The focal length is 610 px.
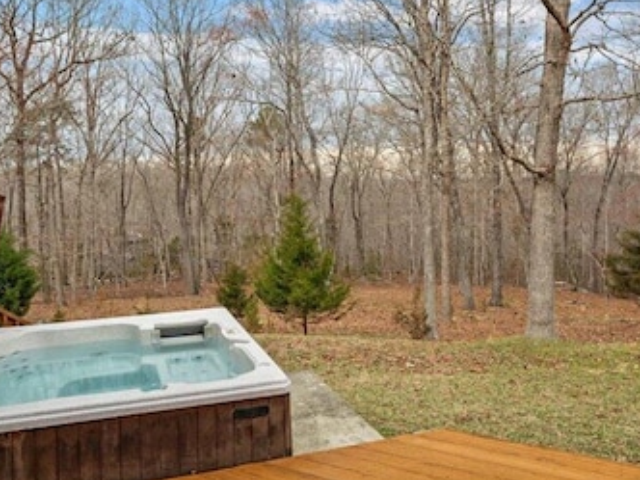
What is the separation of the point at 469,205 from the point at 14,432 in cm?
1902

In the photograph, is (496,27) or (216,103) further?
(216,103)

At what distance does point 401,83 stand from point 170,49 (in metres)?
7.00

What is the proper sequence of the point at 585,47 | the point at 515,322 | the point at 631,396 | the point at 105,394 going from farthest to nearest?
the point at 515,322 > the point at 585,47 > the point at 631,396 > the point at 105,394

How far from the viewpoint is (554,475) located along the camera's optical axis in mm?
2857

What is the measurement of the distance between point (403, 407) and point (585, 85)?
11824 millimetres

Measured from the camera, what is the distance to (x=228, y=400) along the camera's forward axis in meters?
2.93

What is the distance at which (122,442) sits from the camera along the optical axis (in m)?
2.75

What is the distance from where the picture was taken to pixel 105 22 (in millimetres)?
13760

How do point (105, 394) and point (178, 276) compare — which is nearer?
point (105, 394)

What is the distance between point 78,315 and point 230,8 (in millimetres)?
8697

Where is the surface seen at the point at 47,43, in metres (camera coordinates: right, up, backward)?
(-5.84, 4.21, -12.60)

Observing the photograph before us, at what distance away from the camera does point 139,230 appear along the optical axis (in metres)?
22.6

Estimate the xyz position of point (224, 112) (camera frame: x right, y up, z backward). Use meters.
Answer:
(-2.80, 3.74, -17.43)

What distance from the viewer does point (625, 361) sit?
5475 mm

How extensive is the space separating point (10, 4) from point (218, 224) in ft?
32.7

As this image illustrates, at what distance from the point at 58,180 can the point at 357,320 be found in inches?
350

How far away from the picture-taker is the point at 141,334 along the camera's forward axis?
4769 mm

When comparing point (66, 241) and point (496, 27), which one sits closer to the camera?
point (496, 27)

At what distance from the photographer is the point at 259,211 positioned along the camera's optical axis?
2085cm

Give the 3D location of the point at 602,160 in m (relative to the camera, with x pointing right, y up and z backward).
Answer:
(8.65, 2.46, -18.54)

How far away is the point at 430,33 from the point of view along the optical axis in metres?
9.50

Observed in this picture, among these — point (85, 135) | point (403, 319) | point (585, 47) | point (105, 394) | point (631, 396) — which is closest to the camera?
point (105, 394)
